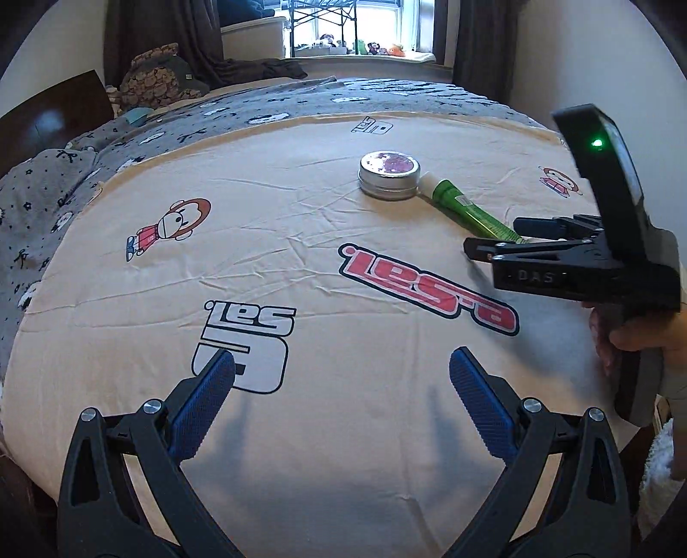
In this image, the depth of the tin located at [389, 174] is roughly 0.246 metres.
In this image, the depth of the grey patterned blanket located at [301, 99] is roughly 0.600 metres.
In this image, the depth of the spot at [270, 406] is roughly 0.130 metres.
